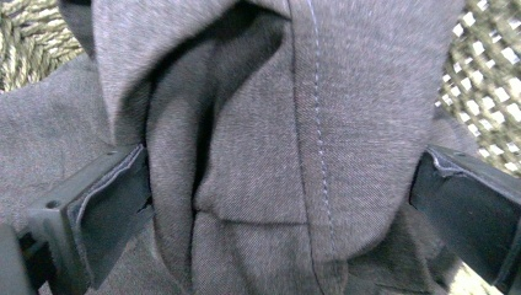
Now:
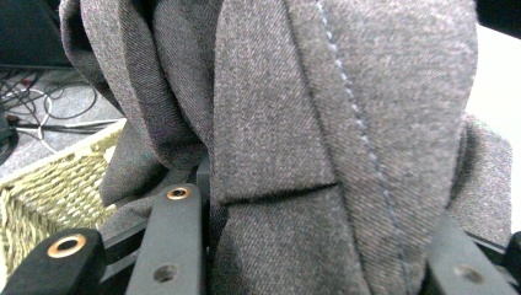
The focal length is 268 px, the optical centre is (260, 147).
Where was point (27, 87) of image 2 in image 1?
out of view
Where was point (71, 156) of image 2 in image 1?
out of view
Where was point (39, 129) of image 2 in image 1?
out of view
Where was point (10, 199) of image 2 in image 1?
out of view
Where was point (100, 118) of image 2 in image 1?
out of view
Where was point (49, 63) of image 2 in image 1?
out of view
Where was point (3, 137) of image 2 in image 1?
out of view
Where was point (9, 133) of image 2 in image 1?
out of view
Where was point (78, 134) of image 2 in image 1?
out of view
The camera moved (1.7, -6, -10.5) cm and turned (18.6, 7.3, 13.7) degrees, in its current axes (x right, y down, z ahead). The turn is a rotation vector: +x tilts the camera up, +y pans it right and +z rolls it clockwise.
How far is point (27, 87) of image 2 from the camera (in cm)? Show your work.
Same point in image 1: out of view, so can't triangulate
Depth by eye ≈ 137.5 cm
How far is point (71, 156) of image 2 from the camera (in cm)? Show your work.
Same point in image 1: out of view, so can't triangulate
Depth by eye ≈ 24.9 cm
